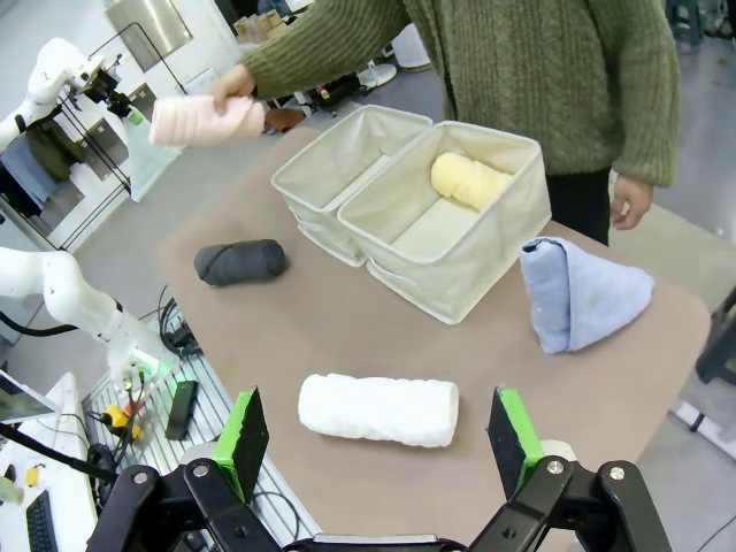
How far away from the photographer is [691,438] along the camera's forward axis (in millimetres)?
960

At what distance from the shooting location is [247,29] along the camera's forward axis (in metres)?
2.89

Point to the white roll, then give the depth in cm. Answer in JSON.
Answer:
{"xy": [344, 401], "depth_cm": 51.8}

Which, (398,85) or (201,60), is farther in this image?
(201,60)

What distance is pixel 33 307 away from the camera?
3.29 meters

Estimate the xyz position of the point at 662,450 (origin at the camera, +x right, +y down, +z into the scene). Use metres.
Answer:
(0.910, 0.508, 0.989)

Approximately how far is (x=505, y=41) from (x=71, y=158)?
4265mm

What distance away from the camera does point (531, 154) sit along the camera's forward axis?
563mm

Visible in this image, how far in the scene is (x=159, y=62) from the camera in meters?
3.43

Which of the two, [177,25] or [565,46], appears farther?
[177,25]

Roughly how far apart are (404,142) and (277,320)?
445mm

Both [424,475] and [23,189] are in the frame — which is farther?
[23,189]

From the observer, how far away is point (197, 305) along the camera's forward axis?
87.2 centimetres

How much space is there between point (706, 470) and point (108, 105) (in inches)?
77.62

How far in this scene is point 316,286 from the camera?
76.7 cm

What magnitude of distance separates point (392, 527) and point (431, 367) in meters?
0.23

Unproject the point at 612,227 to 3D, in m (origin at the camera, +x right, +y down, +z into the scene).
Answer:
(1.051, -0.254, 1.578)

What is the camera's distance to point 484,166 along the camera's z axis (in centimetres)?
68.6
